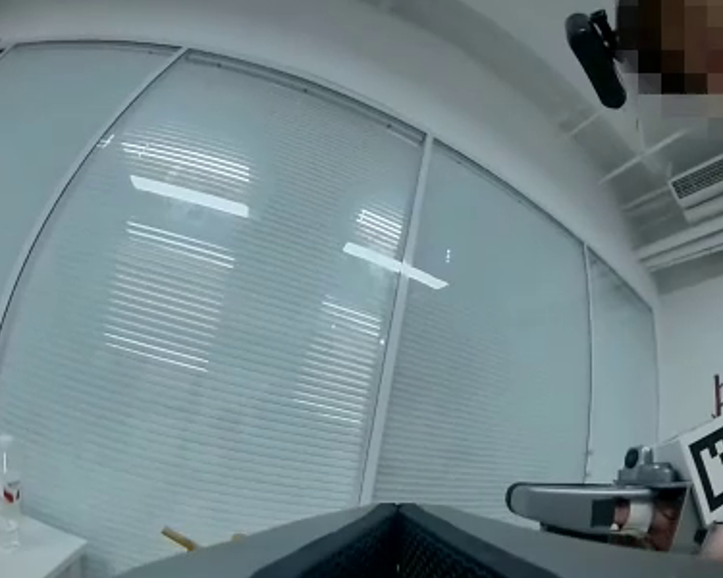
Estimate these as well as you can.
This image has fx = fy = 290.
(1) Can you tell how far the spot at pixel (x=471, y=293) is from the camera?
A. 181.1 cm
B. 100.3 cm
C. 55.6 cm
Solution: B.
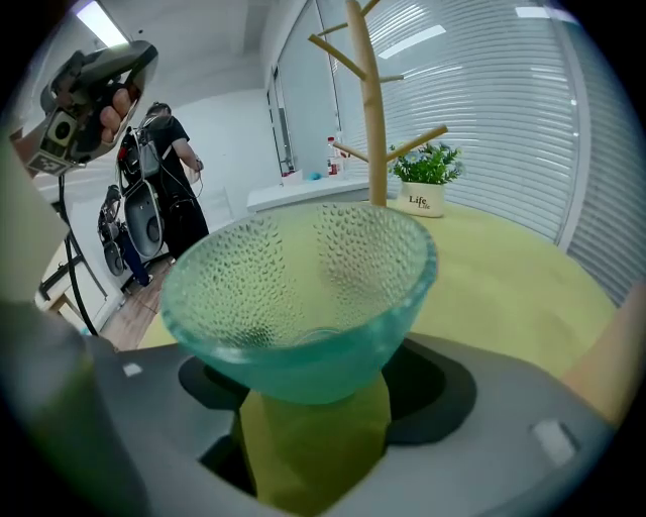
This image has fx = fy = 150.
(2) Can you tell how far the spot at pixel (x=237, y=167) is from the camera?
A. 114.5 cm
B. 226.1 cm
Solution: B.
